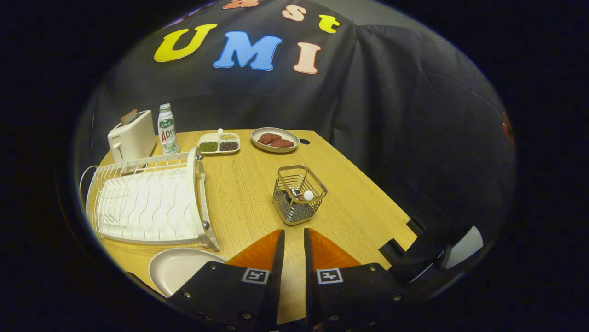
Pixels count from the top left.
Query: The spot at column 220, row 206 closer than 50 cm to the lens? Yes or no?
Result: Yes.
Query: Which object has the greater depth, the table at pixel column 248, row 198 or the spot at column 376, row 267?
Result: The table at pixel column 248, row 198.
Query: Under 100 cm from the camera, the spot at column 204, row 100? Yes or no?
Result: Yes.
